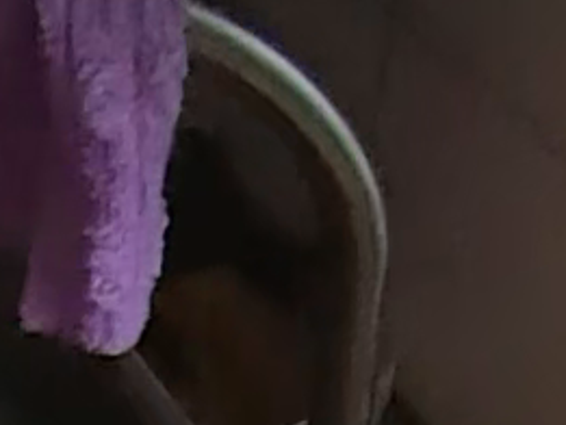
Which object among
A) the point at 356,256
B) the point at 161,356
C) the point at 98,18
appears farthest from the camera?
the point at 161,356

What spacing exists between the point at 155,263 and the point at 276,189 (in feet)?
0.559

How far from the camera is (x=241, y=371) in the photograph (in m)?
0.602

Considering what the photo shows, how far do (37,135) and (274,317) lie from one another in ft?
0.755

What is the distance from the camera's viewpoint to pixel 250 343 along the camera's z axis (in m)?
0.593

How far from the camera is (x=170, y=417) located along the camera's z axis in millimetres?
551

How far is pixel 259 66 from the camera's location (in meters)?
0.349

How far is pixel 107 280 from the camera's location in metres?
0.354

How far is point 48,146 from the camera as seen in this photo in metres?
0.384

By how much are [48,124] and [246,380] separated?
0.876 ft

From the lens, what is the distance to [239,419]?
618mm

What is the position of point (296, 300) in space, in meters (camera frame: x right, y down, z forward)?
(0.006, 0.040, 0.579)

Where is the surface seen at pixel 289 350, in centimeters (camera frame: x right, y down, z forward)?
(0.3, 6.5, 59.9)

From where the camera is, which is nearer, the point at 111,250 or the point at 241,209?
the point at 111,250

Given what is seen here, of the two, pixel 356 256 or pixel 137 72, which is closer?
pixel 137 72

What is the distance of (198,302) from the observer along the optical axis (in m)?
0.572

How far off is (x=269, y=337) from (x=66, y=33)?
11.62 inches

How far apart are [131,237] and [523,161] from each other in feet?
0.737

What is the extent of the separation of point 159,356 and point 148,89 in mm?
275

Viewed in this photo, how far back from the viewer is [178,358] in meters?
0.593

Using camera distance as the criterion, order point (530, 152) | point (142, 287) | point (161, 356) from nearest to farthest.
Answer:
point (142, 287), point (530, 152), point (161, 356)

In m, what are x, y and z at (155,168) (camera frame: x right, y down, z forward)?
(-0.036, -0.012, 0.352)

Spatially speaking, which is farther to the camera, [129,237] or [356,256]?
[356,256]
